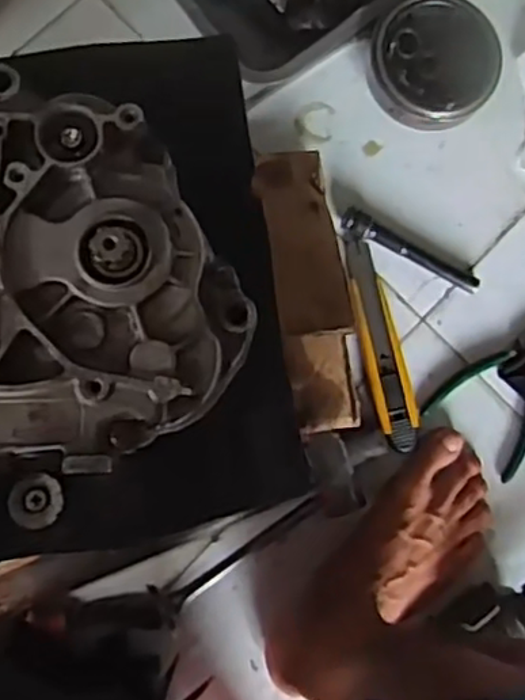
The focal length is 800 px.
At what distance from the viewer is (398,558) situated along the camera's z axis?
0.605m

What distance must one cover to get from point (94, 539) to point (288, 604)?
22.2 cm

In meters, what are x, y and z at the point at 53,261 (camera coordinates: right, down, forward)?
(-0.091, -0.040, 0.357)

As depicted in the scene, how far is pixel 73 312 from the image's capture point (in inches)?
14.13

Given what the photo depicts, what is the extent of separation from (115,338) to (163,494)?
12.2 cm

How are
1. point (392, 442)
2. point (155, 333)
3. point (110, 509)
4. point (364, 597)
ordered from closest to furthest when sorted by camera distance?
point (155, 333)
point (110, 509)
point (364, 597)
point (392, 442)

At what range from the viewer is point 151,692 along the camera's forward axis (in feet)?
2.101

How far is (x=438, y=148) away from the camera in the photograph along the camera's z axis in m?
0.671

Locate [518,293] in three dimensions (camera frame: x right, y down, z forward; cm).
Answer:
(21.9, -4.9, 66.6)

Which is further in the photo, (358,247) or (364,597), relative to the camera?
(358,247)

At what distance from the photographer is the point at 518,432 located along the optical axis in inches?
26.09

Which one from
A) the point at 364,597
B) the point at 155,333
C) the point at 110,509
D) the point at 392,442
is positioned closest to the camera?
the point at 155,333

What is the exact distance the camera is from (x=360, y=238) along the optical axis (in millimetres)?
655

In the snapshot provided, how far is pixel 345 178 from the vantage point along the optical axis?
67.6 cm

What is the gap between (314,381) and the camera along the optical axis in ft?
1.990

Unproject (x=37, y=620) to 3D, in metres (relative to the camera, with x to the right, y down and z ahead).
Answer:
(-0.165, 0.198, 0.634)

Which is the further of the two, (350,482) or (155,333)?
(350,482)

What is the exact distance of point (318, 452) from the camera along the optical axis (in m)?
0.637

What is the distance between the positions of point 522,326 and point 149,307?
406 millimetres

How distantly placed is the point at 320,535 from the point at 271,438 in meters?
0.202

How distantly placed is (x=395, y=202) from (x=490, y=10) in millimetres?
206

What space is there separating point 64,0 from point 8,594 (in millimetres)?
475

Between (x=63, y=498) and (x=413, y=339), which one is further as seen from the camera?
(x=413, y=339)
